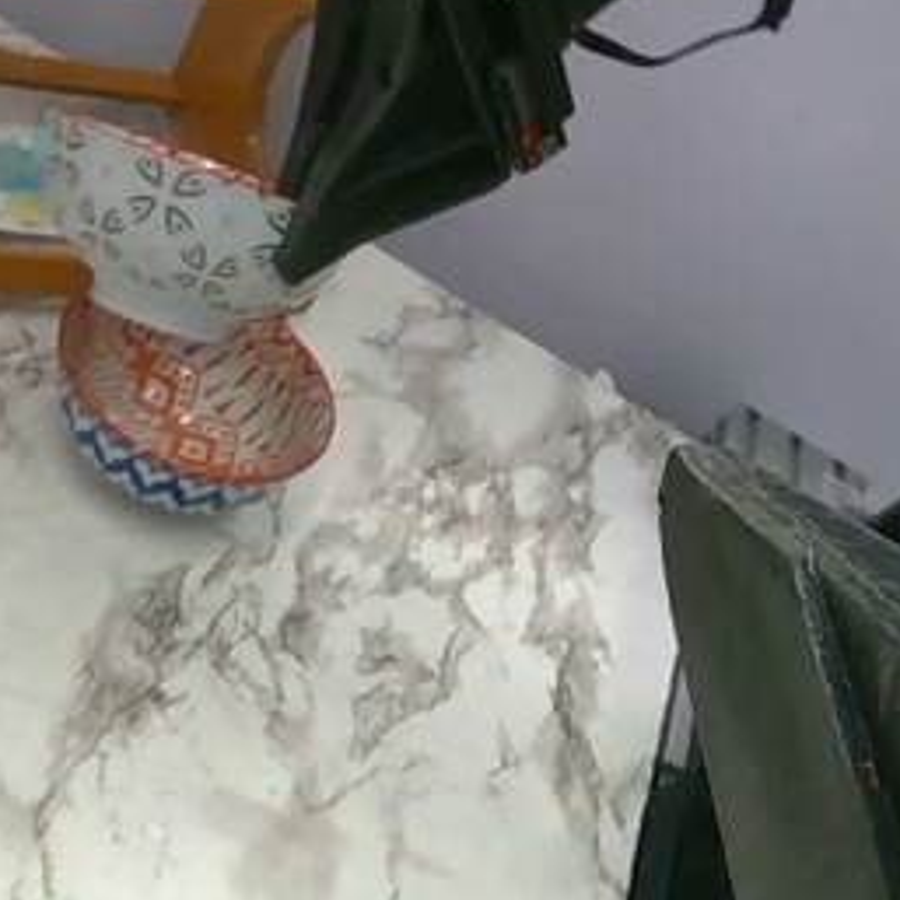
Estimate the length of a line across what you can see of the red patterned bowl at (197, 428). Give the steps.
Real span ≈ 10.9 cm
Opposite edges: (65, 398), (330, 427)
Span in pixels = sqrt((330 - 65)^2 + (427 - 398)^2) = 267 px
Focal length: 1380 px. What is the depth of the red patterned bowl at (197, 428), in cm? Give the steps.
Distance from the camera = focal length * real span / span in pixels = 1380 * 10.9 / 267 = 56.3 cm
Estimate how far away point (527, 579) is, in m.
0.625
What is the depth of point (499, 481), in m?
0.673
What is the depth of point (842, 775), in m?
0.099
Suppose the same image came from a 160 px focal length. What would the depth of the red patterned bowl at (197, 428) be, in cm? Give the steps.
Distance from the camera = focal length * real span / span in pixels = 160 * 10.9 / 267 = 6.5 cm
